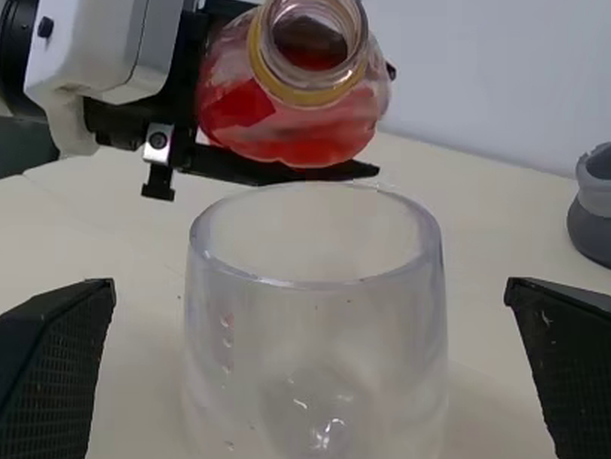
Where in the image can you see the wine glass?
[313, 361]

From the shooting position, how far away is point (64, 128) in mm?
192

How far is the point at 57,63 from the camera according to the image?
14.7 cm

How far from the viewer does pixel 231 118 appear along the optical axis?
0.550 feet

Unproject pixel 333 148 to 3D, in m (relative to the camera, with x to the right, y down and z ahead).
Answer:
(0.008, -0.023, 0.168)

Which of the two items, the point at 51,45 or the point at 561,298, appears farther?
the point at 51,45

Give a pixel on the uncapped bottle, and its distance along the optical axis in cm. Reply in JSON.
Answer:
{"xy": [295, 91], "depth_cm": 15.2}

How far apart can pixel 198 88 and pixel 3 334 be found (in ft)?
0.405

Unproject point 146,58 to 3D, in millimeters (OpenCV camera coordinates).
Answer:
(-44, -47, 157)

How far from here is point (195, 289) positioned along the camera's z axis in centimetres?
14.2

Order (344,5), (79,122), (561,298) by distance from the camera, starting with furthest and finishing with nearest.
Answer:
1. (79,122)
2. (344,5)
3. (561,298)

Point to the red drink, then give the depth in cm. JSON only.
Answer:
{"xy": [260, 122], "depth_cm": 16.4}

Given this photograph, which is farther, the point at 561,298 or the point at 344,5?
the point at 344,5

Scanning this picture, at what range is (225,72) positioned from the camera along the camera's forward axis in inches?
6.52

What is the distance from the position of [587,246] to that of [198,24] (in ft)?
1.245

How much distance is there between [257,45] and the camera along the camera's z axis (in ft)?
0.492

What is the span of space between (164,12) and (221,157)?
58 millimetres

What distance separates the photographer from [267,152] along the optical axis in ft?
0.566

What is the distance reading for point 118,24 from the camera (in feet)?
0.482

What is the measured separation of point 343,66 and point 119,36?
5.8 centimetres
